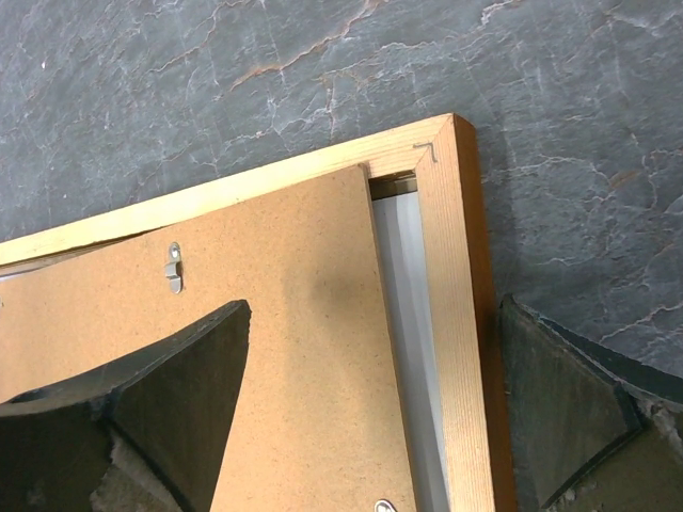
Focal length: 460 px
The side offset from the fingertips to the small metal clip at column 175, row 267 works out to 9.3 cm to the left.
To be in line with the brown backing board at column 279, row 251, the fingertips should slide 3.8 cm to the left.
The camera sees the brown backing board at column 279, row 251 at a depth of 18.2 cm.
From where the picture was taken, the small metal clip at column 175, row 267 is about 21.3 cm away.
